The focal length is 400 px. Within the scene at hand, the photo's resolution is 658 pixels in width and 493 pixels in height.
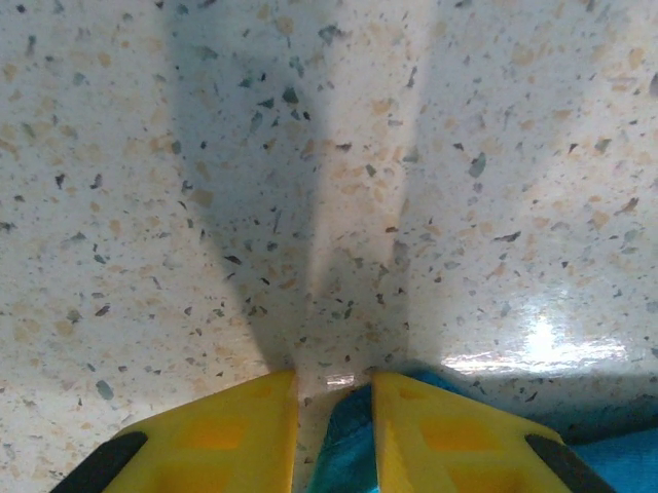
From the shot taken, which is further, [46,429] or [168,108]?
[46,429]

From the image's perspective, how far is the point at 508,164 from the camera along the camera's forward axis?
0.247 feet

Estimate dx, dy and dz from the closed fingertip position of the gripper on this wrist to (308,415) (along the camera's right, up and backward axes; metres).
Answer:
(-0.006, -0.007, -0.003)

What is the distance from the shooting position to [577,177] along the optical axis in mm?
76

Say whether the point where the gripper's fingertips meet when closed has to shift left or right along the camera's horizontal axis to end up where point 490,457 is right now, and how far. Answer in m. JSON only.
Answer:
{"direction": "right", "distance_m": 0.022}

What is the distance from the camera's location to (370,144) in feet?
0.241

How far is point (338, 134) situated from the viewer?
0.073 m

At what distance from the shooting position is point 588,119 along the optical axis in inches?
2.86

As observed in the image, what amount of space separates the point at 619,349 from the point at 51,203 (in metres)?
0.125

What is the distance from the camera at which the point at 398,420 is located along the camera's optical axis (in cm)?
6.7

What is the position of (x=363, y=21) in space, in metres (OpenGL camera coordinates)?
(0.006, 0.038, -0.066)

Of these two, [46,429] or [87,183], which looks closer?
[87,183]

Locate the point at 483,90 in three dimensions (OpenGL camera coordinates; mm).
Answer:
(27, 28, -70)

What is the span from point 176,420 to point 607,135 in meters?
0.093

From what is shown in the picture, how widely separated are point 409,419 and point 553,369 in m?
0.046

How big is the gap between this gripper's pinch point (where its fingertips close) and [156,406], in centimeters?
4.2

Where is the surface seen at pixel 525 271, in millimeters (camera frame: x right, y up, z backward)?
(41, -5, -83)

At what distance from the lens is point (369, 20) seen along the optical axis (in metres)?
0.066

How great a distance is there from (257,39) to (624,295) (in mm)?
91

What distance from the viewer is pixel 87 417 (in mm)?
95

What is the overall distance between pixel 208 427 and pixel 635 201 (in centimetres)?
9.1

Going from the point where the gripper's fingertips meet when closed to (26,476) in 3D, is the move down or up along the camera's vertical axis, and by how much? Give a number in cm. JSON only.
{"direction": "down", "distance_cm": 2.5}

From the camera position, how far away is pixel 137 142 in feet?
0.238

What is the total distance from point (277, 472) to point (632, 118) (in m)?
0.089

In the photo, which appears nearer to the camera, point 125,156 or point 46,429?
point 125,156
